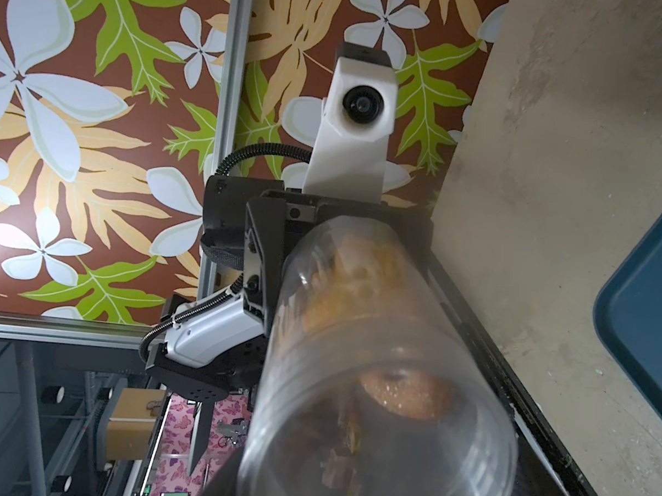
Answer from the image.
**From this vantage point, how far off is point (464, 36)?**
64.8 centimeters.

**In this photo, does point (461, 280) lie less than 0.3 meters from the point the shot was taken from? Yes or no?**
No.

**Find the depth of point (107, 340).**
79.2 centimeters.

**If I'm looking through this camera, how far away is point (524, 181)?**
47.7 centimeters.

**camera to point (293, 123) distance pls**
67.7 centimeters.

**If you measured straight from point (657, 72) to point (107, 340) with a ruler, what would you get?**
94.4 centimeters.

